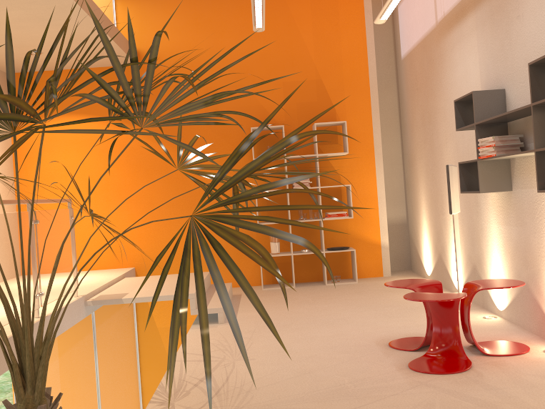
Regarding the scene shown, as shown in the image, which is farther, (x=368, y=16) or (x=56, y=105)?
(x=368, y=16)

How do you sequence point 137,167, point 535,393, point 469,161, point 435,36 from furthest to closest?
point 137,167, point 435,36, point 469,161, point 535,393

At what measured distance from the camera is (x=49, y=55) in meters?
2.07

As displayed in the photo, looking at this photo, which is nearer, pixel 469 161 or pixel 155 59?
pixel 155 59

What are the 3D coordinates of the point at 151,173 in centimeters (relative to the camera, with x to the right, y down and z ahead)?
(-155, -40, 816)

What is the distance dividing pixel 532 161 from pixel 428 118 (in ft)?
8.90

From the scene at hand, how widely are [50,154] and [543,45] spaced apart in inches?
241

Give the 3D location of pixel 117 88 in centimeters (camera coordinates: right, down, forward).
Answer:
(-69, -52, 282)

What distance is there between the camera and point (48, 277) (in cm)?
504

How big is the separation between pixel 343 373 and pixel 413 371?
43 cm

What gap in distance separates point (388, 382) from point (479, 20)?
3.19m

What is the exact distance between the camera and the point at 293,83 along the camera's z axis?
26.8 ft

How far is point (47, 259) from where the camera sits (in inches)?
199

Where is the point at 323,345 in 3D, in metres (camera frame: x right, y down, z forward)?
(0.38, 1.06, 4.80)

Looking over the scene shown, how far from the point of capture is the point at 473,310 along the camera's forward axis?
5676 millimetres

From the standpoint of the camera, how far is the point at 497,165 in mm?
4868

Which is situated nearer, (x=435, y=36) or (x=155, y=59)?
(x=155, y=59)

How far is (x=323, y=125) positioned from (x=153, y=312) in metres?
3.24

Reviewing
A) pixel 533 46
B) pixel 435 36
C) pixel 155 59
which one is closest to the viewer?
pixel 155 59

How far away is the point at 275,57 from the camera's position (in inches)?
321

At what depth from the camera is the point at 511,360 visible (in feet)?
13.3

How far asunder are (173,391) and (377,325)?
81.5 inches

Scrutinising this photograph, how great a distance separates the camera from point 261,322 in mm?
5835
